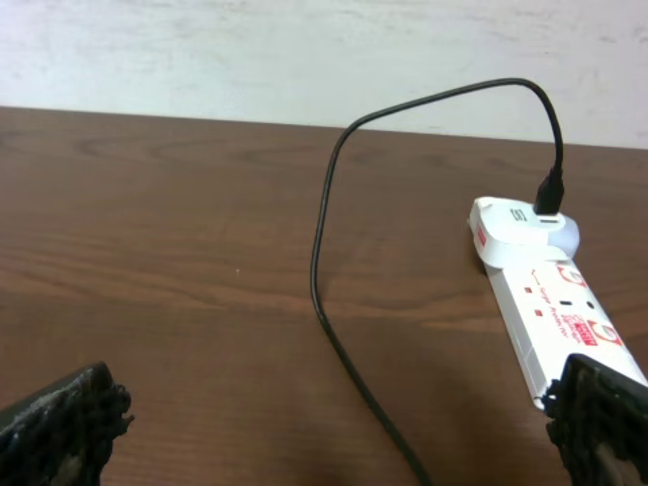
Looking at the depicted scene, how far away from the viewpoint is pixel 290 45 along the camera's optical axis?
532 millimetres

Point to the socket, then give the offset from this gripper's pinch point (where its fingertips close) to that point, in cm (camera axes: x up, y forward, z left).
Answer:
(570, 317), offset (-1.3, 17.8, -15.4)

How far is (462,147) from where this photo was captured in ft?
1.773

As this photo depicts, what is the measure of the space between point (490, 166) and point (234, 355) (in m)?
0.368

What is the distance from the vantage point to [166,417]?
0.793ft

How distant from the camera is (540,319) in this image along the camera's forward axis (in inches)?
10.93

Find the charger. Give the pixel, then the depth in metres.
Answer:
(523, 232), 0.306 metres

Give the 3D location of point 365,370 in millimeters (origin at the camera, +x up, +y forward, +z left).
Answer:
(-79, 272, -26)

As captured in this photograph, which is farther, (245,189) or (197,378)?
(245,189)

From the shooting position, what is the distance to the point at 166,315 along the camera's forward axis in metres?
0.304

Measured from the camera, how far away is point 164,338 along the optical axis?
0.287m

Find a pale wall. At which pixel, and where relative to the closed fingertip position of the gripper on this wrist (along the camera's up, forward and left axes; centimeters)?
(238, 54), offset (26.8, 44.8, 10.7)

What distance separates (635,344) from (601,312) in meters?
0.048

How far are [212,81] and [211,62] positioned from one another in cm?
2.3

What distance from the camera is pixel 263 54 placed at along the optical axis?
541 mm

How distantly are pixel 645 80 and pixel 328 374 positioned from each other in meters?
0.540

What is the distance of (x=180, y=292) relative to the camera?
0.322 m

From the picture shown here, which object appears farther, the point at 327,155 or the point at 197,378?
the point at 327,155

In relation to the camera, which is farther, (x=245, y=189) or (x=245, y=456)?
(x=245, y=189)

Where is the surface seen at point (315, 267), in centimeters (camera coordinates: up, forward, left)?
(-1.9, 34.2, 0.7)
